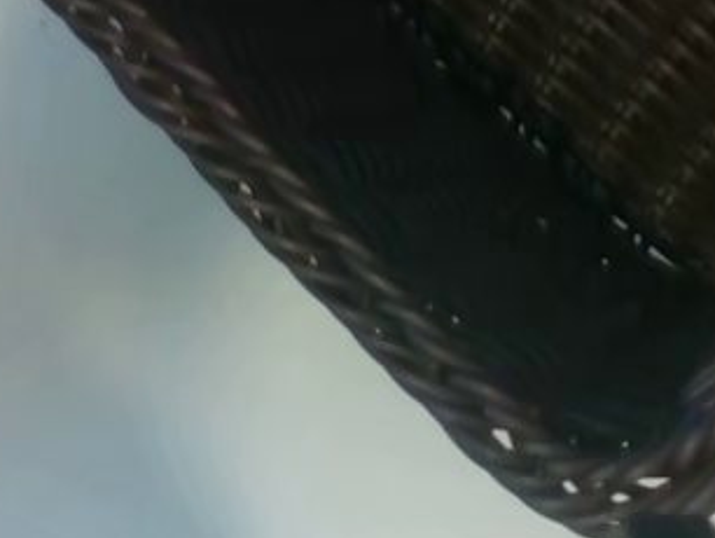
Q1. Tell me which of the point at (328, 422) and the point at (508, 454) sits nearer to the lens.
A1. the point at (508, 454)

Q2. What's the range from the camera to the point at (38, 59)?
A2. 0.337m

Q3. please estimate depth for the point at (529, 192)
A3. 0.277m

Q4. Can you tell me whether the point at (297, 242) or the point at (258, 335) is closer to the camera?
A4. the point at (297, 242)

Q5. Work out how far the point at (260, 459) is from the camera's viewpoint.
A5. 0.310m

